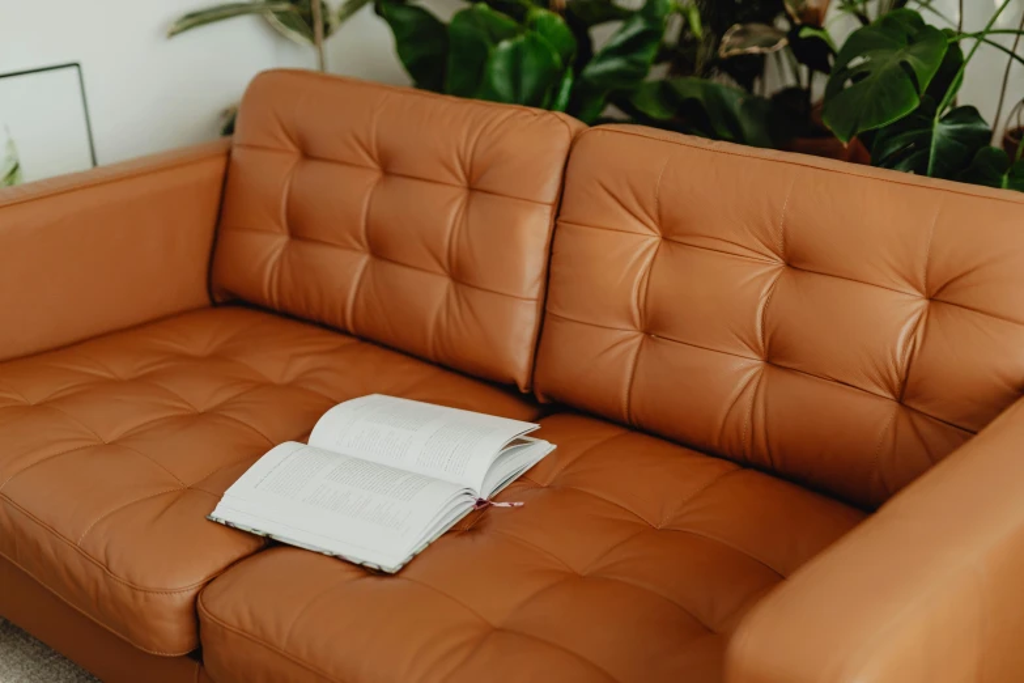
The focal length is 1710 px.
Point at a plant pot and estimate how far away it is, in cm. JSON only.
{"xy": [829, 149], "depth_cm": 339.5}
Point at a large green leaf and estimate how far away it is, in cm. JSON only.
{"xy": [705, 109], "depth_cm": 332.9}
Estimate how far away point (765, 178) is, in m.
2.730
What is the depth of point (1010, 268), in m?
2.525
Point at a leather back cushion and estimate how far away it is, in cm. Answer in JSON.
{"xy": [394, 217], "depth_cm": 312.9}
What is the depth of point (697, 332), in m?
2.780
